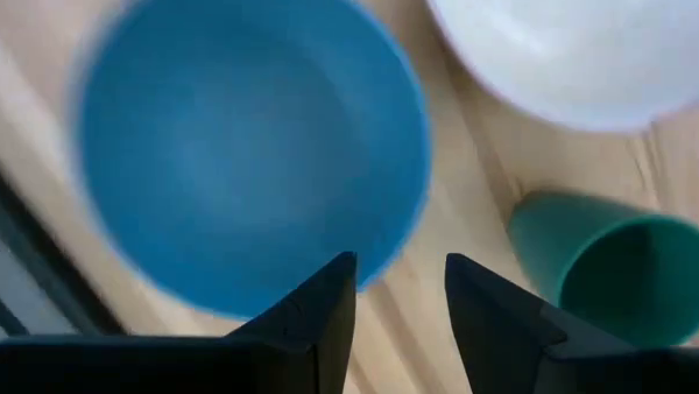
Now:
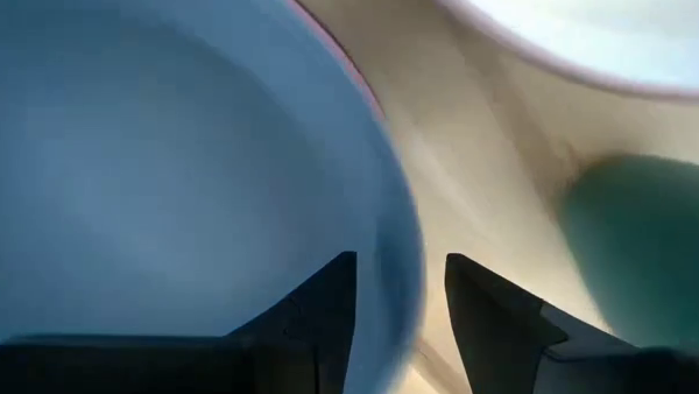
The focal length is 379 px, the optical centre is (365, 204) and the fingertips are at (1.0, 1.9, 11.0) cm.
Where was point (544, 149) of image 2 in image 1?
[502, 180]
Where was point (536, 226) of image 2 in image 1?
[494, 232]
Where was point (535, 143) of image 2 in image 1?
[497, 175]
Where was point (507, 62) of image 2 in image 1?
[485, 118]
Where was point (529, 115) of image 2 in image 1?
[494, 156]
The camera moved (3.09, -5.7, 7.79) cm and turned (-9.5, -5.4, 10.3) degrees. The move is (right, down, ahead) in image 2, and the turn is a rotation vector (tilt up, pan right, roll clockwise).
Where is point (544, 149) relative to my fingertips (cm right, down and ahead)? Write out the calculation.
Same point in image 1: (502, 180)
Lens distortion: small
Without the rotation = (502, 180) rotated by (9.5, 5.4, -10.3) degrees = (536, 84)
Disparity in y = 84 − 149 = -65 px
Pixels from centre = 84 − 204 = -120 px
Depth = (focal length × move down − pixels from centre × move ahead) ÷ disparity = (379 × (-5.7) − (-120) × 7.79) ÷ (-65) = (-2160.3 − (-934.8)) ÷ (-65) = -1225.5 ÷ (-65) = 18.9 cm
Right of the camera = (x − centre x) × depth ÷ focal length = (544 − 365) × 18.9 ÷ 379 = 8.9 cm
Down from the camera = (y − centre y) × depth ÷ focal length = (149 − 204) × 18.9 ÷ 379 = -2.7 cm
From the fingertips = (right, down, depth) − fingertips = (8.9, -2.7, 18.9) − (1.0, 1.9, 11.0) = (7.9, -4.6, 7.9) cm
Between the fingers? no
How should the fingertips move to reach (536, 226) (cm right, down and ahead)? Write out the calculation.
Same point in image 1: (494, 232)
Lens distortion: small
Without the rotation = (494, 232) rotated by (9.5, 5.4, -10.3) degrees = (534, 141)
Disparity in y = 141 − 226 = -85 px
Pixels from centre = 141 − 204 = -63 px
Depth = (focal length × move down − pixels from centre × move ahead) ÷ disparity = (379 × (-5.7) − (-63) × 7.79) ÷ (-85) = (-2160.3 − (-490.77)) ÷ (-85) = -1669.53 ÷ (-85) = 19.6 cm
Right of the camera = (x − centre x) × depth ÷ focal length = (536 − 365) × 19.6 ÷ 379 = 8.8 cm
Down from the camera = (y − centre y) × depth ÷ focal length = (226 − 204) × 19.6 ÷ 379 = 1.1 cm
From the fingertips = (right, down, depth) − fingertips = (8.8, 1.1, 19.6) − (1.0, 1.9, 11.0) = (7.8, -0.8, 8.6) cm
Between the fingers? no
